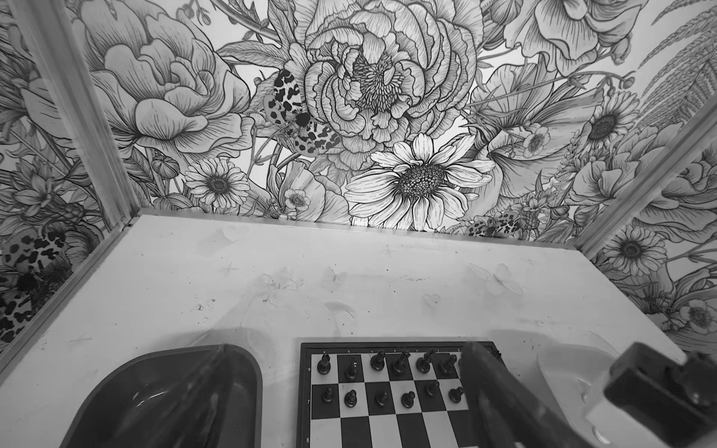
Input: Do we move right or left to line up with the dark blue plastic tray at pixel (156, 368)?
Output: left
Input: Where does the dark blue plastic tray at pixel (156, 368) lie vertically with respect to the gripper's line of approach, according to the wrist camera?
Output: down 0.19m
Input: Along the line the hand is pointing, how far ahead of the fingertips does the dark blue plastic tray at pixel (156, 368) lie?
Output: approx. 0.13m
